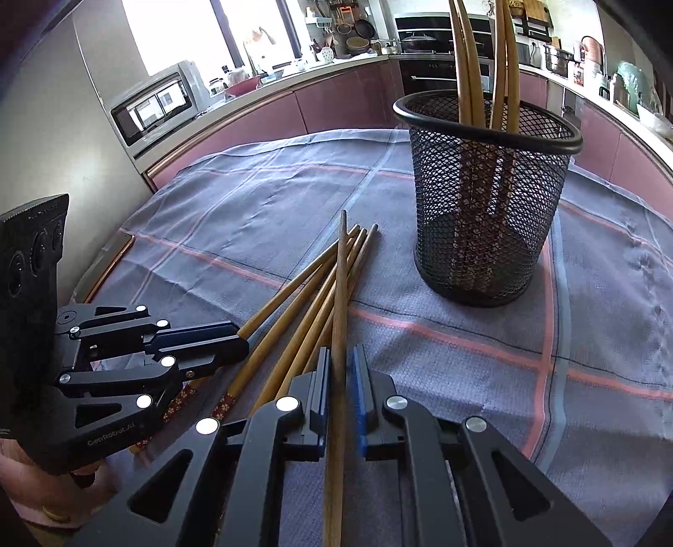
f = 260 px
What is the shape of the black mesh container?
It is round with an open top and tapers slightly towards its base.
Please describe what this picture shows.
Gripper jaws are positioned around a wooden stick on a cloth-covered table, with more sticks, a black mesh container and a second gripper nearby, and a kitchen in the background.
For the log: distance between the chopstick at x=340, y=286 and the spot at x=419, y=253? (in m) No need to be exact. Answer in JSON.
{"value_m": 0.05}
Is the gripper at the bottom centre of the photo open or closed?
Slightly open
